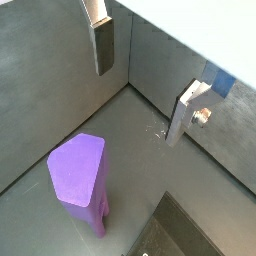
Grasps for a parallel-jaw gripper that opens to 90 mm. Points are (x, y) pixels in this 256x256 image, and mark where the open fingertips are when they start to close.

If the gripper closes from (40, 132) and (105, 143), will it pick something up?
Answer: No

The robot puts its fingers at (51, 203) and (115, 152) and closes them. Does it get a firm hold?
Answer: Yes

